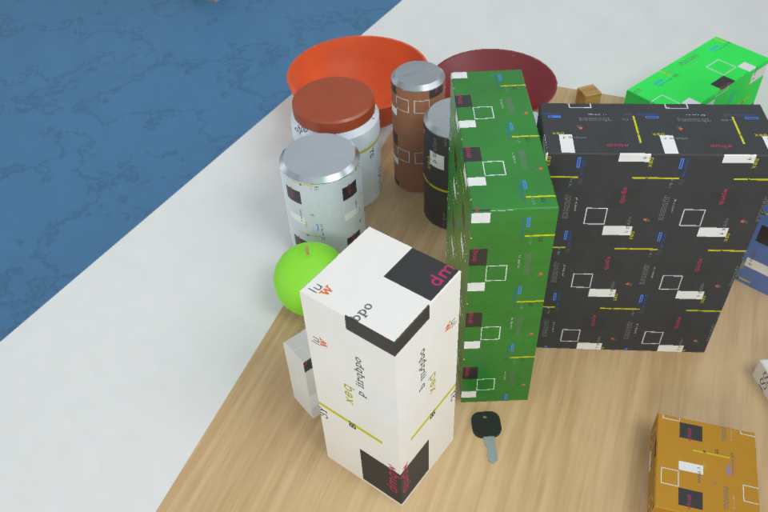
(1) What's the range from the camera to the block at (588, 94) in m?
Solution: 0.905m.
(2) Tell me the distance from the camera to the spot at pixel (276, 179). Answer in m.
Solution: 0.849m.
(3) How far away from the viewer does the spot at pixel (644, 375) sit in m?
Solution: 0.644m.
(4) Judging from the image, how far is the block at (588, 94) from the can at (323, 190) in m?
Solution: 0.395m.
(5) Compare the box at (385, 359) with the can at (323, 190): which one is closer to the camera?
Solution: The box.
(6) how far the spot at pixel (110, 91) from the box at (385, 359)
Answer in m.
Solution: 2.230m.
(7) Estimate the distance from the camera to the spot at pixel (399, 50). Answer in m.
Solution: 0.941m.
(8) what depth is the spot at pixel (739, 39) at
Answer in m.
Solution: 1.020m.
